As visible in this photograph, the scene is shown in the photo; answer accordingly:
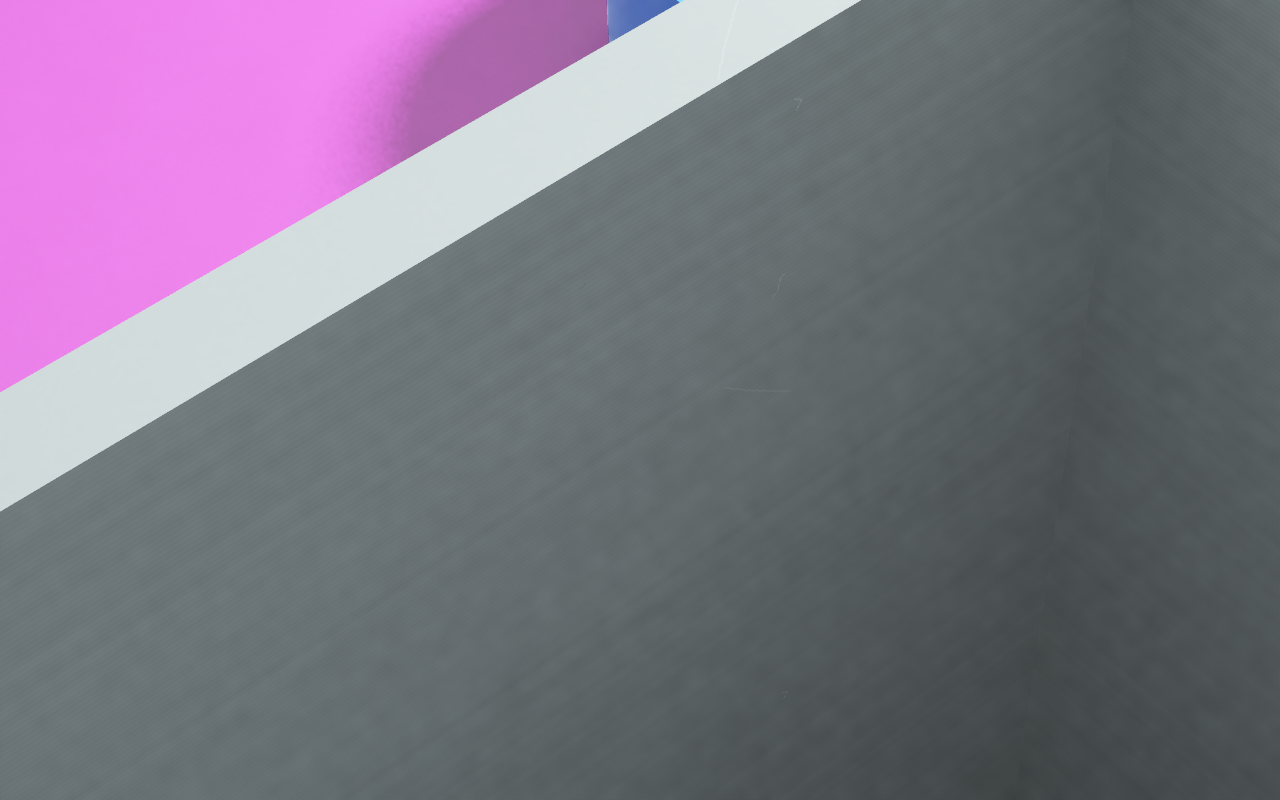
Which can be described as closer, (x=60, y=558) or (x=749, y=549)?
(x=60, y=558)

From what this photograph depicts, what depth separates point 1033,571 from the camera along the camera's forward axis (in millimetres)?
348

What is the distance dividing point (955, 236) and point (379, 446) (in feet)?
0.249

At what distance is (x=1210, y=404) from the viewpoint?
11.89 inches

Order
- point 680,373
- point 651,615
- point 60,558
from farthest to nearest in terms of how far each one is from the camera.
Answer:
point 651,615 > point 680,373 > point 60,558

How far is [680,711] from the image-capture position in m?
0.305

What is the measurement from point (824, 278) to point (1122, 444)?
0.069 metres

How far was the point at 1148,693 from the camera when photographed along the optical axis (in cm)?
34.7

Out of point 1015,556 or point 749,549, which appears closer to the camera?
point 749,549

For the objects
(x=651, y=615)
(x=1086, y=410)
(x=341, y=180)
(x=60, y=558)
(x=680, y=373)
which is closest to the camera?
(x=60, y=558)

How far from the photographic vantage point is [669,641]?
0.293m

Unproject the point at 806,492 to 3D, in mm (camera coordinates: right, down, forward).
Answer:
(18, 10, 293)

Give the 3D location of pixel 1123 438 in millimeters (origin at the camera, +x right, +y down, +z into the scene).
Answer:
(59, 5, 320)

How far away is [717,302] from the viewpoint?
25.7cm

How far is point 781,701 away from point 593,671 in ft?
0.140

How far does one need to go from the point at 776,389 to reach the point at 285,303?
0.071m

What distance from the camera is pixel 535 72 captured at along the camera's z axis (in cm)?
56.0

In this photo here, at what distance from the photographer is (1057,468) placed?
334mm

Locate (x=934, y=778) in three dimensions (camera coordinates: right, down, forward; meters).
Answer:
(0.041, 0.053, 0.369)

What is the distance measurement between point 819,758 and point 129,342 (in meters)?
0.146

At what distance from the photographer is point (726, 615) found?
0.978ft

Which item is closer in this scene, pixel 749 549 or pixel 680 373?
pixel 680 373

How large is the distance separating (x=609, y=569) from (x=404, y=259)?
0.203ft
